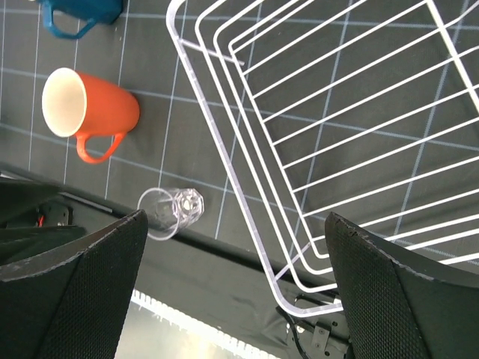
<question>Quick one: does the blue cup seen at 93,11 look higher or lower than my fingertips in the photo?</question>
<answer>higher</answer>
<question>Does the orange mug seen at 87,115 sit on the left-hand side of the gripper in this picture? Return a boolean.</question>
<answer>true</answer>
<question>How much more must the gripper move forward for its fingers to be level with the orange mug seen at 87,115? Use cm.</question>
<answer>19.8 cm</answer>
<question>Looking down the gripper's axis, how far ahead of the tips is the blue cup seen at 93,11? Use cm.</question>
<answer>35.1 cm</answer>
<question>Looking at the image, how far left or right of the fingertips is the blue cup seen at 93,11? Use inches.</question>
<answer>7.9 in to the left</answer>
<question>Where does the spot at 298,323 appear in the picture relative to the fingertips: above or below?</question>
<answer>below</answer>
